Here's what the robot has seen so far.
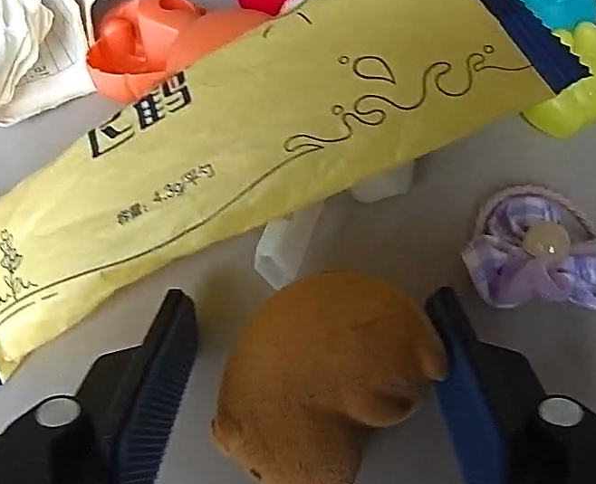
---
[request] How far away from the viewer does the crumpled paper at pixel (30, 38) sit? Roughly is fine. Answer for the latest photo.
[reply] 152 mm
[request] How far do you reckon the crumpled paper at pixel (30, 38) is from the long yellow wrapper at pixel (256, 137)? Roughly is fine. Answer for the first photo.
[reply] 105 mm
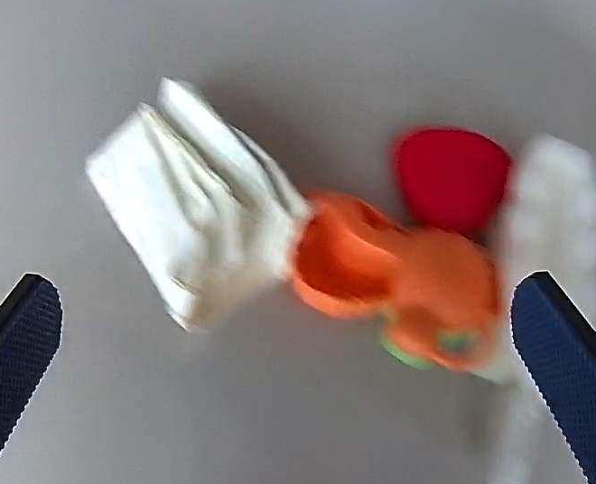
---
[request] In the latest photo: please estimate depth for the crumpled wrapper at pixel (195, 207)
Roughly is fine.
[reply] 171 mm
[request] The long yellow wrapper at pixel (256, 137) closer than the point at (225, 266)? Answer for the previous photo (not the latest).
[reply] yes
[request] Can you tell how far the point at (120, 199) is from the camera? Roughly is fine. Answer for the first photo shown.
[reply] 101 mm
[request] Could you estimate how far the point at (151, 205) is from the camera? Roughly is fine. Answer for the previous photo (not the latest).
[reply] 99 mm
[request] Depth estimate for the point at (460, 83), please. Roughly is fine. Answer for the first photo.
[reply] 90 mm
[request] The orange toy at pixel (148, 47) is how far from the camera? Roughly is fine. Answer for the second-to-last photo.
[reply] 154 mm
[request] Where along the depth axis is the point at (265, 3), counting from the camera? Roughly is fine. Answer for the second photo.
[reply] 265 mm
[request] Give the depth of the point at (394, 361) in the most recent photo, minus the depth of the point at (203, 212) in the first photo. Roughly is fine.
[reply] 82 mm
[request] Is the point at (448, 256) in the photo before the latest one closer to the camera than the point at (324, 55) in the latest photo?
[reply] yes
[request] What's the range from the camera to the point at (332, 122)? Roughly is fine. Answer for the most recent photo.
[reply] 229 mm
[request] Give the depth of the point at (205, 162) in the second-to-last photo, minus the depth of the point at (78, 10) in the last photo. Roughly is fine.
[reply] -146 mm
